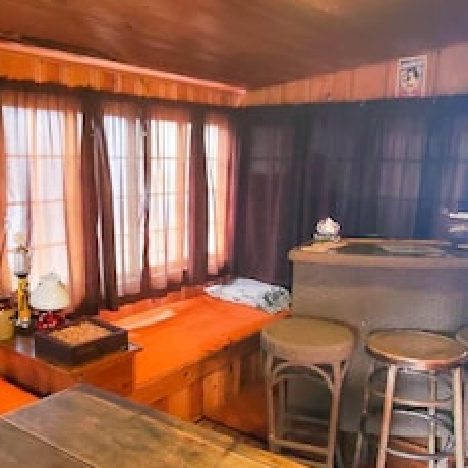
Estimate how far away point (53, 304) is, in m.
2.555
